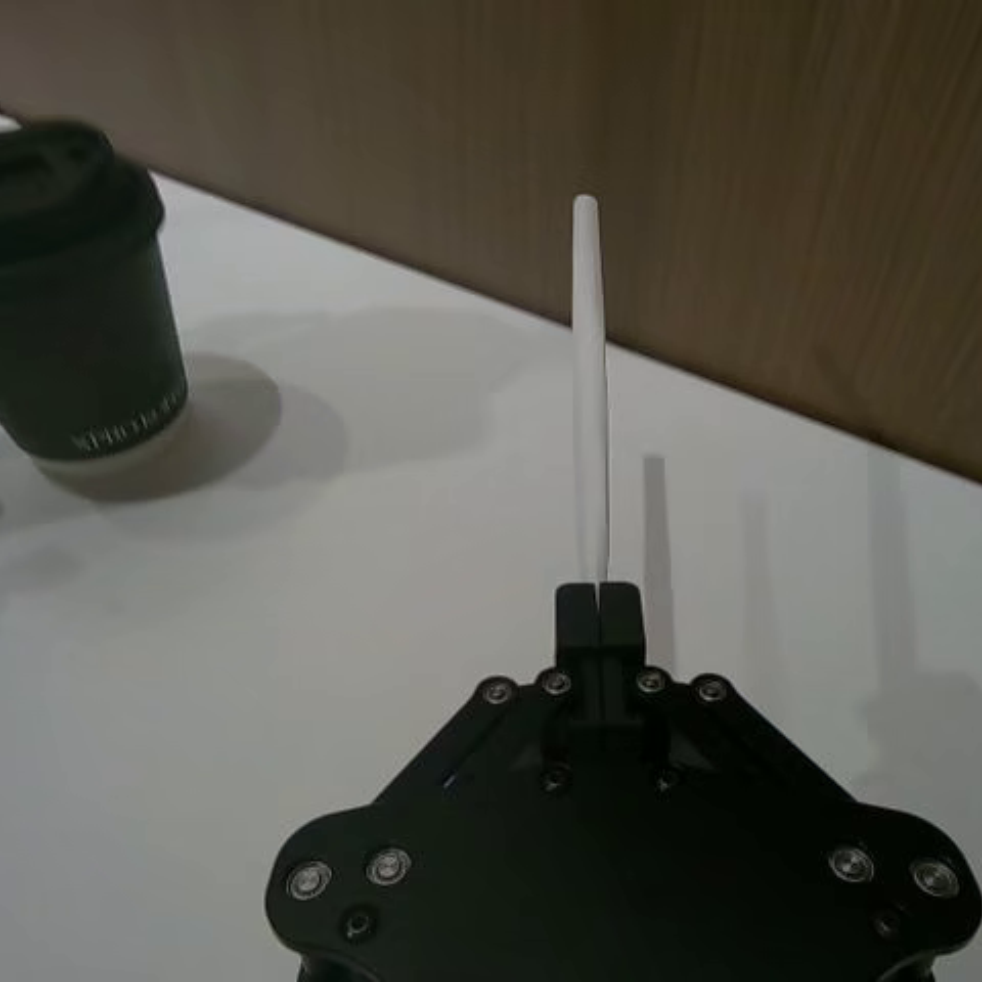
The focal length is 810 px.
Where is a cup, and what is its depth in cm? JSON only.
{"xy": [23, 256], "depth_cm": 24.0}
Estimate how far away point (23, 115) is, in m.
0.546
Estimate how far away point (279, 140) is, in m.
0.422
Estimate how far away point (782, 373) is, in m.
0.337
